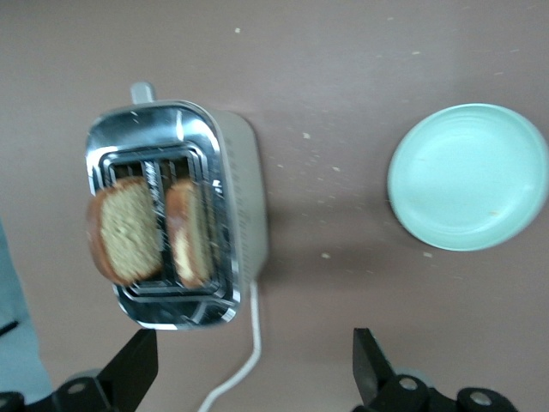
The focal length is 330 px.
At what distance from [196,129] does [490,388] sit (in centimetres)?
59.0

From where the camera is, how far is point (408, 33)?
44.1cm

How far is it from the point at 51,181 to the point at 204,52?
1.142ft

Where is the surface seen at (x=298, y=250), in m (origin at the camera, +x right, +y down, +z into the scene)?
(0.034, 0.064, 0.527)

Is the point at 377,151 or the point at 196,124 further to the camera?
the point at 377,151

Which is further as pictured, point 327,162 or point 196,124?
point 327,162

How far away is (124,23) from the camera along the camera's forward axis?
1.626 ft

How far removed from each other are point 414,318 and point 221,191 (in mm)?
379

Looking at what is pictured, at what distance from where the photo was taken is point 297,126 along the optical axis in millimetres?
488

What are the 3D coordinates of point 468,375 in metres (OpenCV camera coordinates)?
(0.306, 0.265, 0.526)

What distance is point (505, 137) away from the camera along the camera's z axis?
17.23 inches

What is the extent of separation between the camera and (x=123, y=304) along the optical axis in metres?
0.378

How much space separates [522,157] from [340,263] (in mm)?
288

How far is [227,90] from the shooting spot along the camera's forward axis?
0.493m

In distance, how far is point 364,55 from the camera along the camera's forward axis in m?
0.455

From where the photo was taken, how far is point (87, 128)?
1.767 ft

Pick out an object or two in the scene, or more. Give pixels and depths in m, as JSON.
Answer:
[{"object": "pale green plate", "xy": [470, 176], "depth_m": 0.460}]
